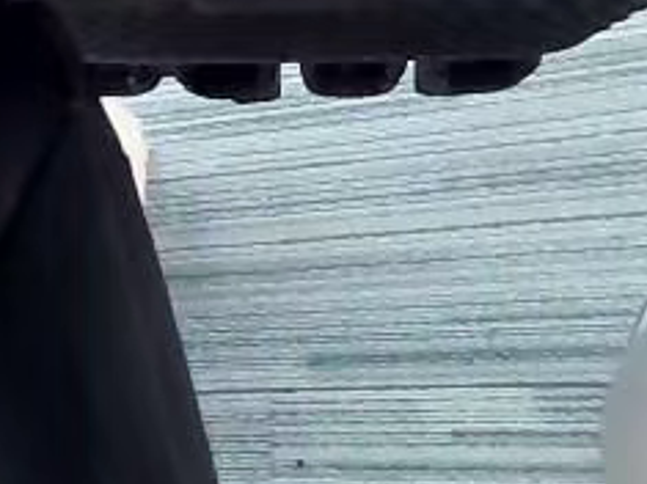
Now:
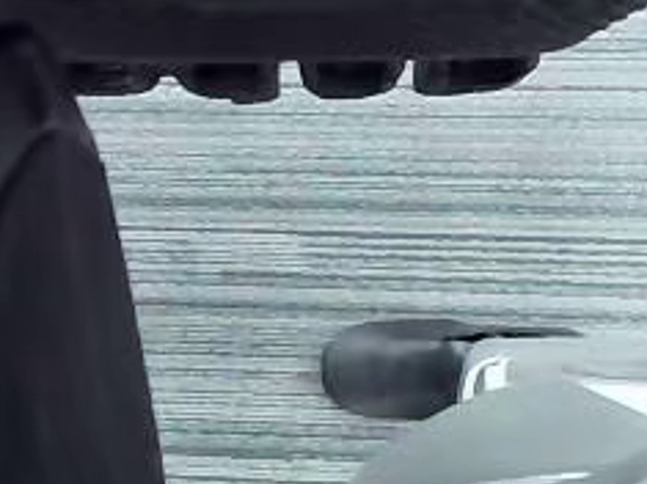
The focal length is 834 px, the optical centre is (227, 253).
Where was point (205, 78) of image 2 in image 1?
on the gripper
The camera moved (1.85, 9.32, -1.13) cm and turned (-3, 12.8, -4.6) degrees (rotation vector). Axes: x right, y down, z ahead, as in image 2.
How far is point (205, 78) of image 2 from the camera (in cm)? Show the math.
Same point in image 1: it moves with the camera, so can't triangulate
Estimated depth ≈ 10.3 cm
